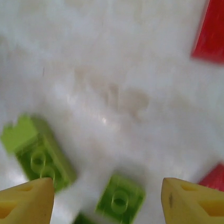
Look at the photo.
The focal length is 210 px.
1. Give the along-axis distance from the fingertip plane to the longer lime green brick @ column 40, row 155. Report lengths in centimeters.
Close to 7.3 centimeters.
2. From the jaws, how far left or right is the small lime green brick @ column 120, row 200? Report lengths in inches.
Approximately 0.4 inches right.
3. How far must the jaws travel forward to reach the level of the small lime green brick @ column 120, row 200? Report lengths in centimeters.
I'd say 4.8 centimeters.
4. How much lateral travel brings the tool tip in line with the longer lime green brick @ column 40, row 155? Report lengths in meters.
Something like 0.056 meters left.
